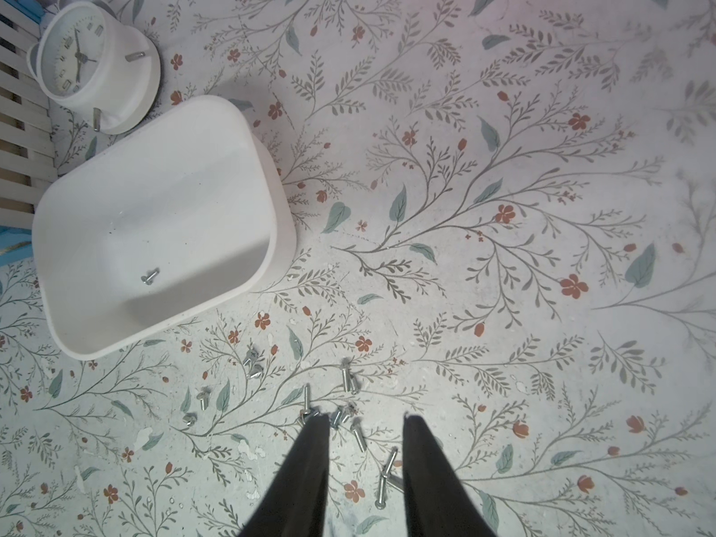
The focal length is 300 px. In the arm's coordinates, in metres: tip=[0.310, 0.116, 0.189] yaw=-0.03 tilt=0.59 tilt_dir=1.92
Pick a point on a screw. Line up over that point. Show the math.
Screw: at (381, 489)
Where the gripper would land: (413, 341)
Gap right in the image ≈ -0.029 m
Gap up in the image ≈ -0.122 m
Image right, in the arm's axes = (cos(yaw), sin(yaw)) = (cos(-0.03), sin(-0.03)) = (1.000, -0.030)
Image up, in the arm's axes = (-sin(yaw), cos(yaw)) = (0.030, 1.000)
Move = gap right × image right + gap up × image up = -0.029 × (1.000, -0.030) + (-0.122) × (0.030, 1.000) = (-0.033, -0.121) m
Target = tip + move = (0.310, 0.116) + (-0.033, -0.121) = (0.277, -0.005) m
Length of the move = √((-0.033)² + (-0.121)²) = 0.125 m
Lined up to begin with (within 0.02 m)? 0.125 ≥ 0.02, so no
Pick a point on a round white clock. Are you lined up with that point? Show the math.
Round white clock: at (95, 66)
Where the gripper would land: (413, 341)
Gap right in the image ≈ -0.317 m
Gap up in the image ≈ 0.253 m
Image right, in the arm's axes = (cos(yaw), sin(yaw)) = (cos(-0.03), sin(-0.03)) = (1.000, -0.030)
Image up, in the arm's axes = (-sin(yaw), cos(yaw)) = (0.030, 1.000)
Move = gap right × image right + gap up × image up = -0.317 × (1.000, -0.030) + 0.253 × (0.030, 1.000) = (-0.309, 0.263) m
Target = tip + move = (0.310, 0.116) + (-0.309, 0.263) = (0.001, 0.379) m
Length of the move = √((-0.309)² + 0.263²) = 0.406 m
Lined up (within 0.02 m)? 0.406 ≥ 0.02, so no
